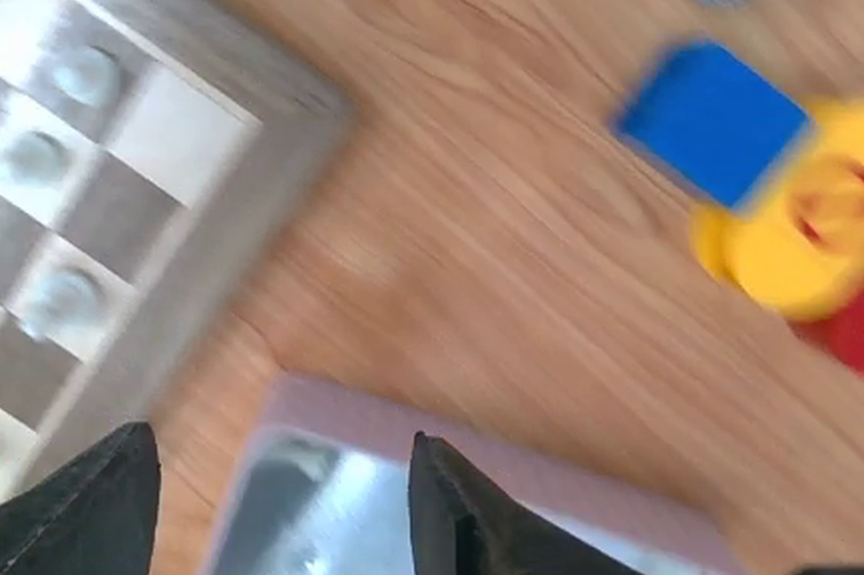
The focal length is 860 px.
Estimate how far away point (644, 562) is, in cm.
25.3
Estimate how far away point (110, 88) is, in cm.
24.9
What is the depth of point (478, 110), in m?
0.270
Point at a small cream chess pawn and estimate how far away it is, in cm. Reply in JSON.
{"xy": [84, 74], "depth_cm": 24.7}
